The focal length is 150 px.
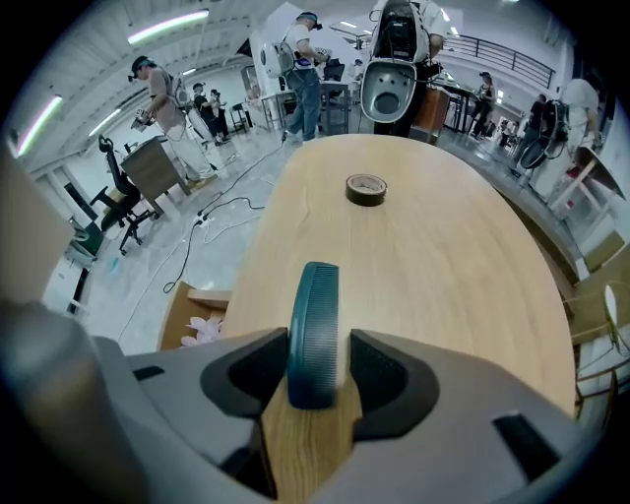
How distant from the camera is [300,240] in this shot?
0.16m

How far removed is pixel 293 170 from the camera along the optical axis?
259 millimetres

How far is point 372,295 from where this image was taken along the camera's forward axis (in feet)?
0.39

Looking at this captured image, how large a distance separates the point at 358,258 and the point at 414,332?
0.262ft

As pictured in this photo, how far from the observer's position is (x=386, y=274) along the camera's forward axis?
127 mm

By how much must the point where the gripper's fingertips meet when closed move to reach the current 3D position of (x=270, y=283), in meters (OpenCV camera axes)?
(-0.038, -0.027, 0.026)

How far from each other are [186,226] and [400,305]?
4.820 ft

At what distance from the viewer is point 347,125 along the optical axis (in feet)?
5.72

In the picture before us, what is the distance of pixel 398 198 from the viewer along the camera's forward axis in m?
0.19

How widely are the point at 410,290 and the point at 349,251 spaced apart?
6.7 centimetres

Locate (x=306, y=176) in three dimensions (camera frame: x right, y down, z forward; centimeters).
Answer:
(-2.0, -13.7, 24.0)

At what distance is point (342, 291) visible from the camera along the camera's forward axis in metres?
0.12

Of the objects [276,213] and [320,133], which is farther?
[320,133]

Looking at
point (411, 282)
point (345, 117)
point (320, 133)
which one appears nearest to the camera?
point (411, 282)

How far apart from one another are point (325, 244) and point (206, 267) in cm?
87.1

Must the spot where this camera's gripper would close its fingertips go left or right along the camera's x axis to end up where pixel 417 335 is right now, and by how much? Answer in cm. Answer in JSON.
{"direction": "right", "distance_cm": 8.4}

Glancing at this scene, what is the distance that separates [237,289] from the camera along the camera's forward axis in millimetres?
132

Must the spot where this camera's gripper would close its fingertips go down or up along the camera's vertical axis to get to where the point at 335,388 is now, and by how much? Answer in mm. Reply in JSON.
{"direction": "down", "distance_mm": 51}

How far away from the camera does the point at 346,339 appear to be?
105 millimetres

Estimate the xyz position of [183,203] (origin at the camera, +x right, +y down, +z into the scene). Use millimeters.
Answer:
(-1470, -571, 1244)

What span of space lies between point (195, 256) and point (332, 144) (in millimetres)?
976

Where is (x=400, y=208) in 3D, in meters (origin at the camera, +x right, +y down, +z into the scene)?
(0.106, -0.062, 0.174)

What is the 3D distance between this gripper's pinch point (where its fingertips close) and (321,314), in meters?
0.01

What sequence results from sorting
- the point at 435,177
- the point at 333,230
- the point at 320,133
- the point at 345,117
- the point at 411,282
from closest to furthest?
the point at 411,282
the point at 333,230
the point at 435,177
the point at 345,117
the point at 320,133

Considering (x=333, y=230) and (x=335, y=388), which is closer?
(x=335, y=388)

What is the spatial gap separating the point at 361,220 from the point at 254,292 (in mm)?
138

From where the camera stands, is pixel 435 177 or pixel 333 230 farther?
pixel 435 177
